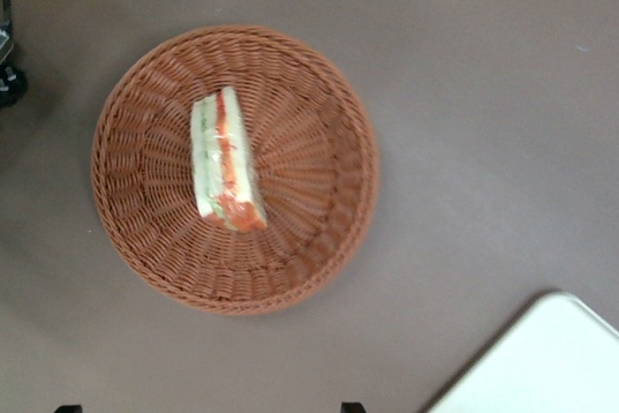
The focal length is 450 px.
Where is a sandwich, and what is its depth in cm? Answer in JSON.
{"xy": [224, 159], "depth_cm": 40.5}
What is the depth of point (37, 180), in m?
0.52
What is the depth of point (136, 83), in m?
0.44
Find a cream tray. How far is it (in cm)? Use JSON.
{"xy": [548, 399], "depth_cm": 54.7}
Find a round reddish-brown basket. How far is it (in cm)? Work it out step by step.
Pixel: (318, 122)
Endpoints: (234, 25), (234, 314)
Size in the image = 314 − 25 = 289 px
Actual size ≈ 29.1 cm
Distance = focal length × actual size / size in the image = 450 × 29.1 / 289 = 45.3 cm
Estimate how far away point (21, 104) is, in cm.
50.5
